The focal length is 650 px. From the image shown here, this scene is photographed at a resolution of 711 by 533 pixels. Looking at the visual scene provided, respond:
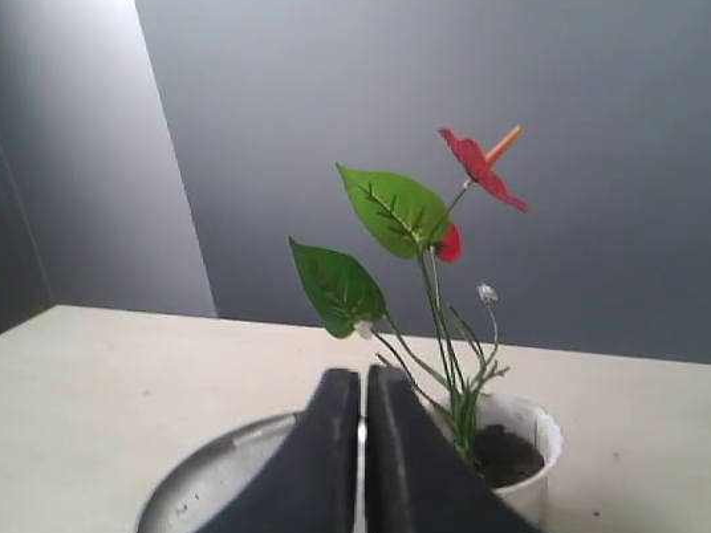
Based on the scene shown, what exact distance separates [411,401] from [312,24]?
114.0cm

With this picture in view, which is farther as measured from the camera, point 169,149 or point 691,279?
point 169,149

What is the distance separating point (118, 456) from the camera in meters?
0.73

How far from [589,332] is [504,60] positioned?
0.48 metres

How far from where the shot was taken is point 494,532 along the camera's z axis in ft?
0.23

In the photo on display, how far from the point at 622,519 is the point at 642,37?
66.5 centimetres

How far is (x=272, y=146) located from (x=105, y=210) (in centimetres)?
60.8

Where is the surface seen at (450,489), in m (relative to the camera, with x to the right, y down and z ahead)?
(0.011, 0.026, 0.078)

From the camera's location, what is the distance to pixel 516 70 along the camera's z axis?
1.00 metres

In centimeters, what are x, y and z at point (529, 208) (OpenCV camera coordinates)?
(29.1, -9.6, 108.2)

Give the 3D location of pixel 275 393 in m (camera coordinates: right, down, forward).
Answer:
(-0.096, 0.152, 0.796)

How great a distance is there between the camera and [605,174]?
999 mm

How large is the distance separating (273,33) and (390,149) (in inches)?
11.98

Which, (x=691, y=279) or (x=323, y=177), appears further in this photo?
(x=323, y=177)

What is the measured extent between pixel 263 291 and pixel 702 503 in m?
1.09

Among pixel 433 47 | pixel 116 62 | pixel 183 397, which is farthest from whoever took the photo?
pixel 116 62

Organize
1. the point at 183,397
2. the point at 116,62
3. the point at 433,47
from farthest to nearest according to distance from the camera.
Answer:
the point at 116,62 → the point at 433,47 → the point at 183,397

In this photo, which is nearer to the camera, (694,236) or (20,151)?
(694,236)

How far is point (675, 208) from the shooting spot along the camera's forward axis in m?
0.97

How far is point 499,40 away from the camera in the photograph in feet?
3.27

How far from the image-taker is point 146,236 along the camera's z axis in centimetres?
165.1

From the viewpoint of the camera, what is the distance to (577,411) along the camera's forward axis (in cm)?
66.8

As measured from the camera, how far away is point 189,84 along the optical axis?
1.35m
